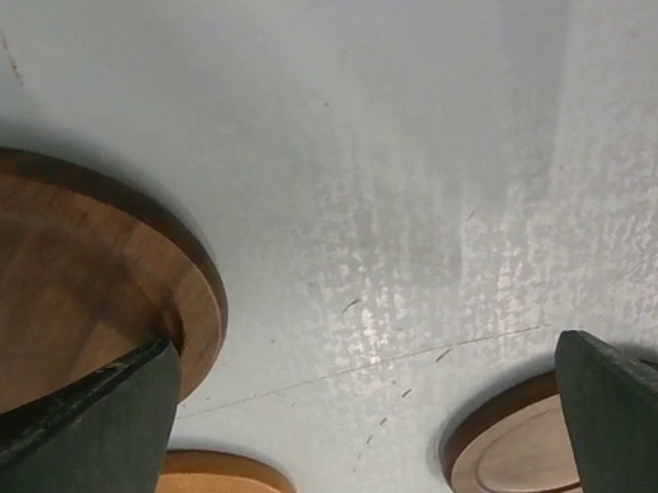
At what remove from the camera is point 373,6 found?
0.109 meters

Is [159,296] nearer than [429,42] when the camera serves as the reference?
No

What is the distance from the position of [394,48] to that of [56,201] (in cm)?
6.7

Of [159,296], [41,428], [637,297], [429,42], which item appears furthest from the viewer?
[637,297]

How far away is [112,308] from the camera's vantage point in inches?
5.63

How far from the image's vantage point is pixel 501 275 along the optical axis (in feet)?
0.533

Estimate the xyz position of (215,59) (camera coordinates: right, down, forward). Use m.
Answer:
(-0.019, -0.032, 0.112)

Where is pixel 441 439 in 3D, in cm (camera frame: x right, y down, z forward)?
(3.9, 6.6, 21.8)

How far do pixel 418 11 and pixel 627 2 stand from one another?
3.9 centimetres

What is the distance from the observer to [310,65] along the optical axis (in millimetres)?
116

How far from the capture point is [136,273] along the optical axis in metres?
0.137

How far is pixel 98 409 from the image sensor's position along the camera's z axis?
10.4 centimetres

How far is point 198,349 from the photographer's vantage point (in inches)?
6.13

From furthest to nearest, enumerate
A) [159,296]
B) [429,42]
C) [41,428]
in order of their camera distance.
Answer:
[159,296] > [429,42] > [41,428]

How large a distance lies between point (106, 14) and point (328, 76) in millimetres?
37

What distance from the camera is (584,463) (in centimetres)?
12.5

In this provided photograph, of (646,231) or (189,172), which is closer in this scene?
(189,172)

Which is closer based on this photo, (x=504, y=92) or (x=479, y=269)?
(x=504, y=92)

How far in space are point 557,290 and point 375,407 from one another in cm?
6.6

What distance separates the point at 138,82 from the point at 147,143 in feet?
0.042

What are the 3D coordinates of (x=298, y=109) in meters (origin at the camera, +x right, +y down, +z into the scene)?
(-0.006, -0.025, 0.121)

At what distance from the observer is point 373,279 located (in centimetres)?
15.7
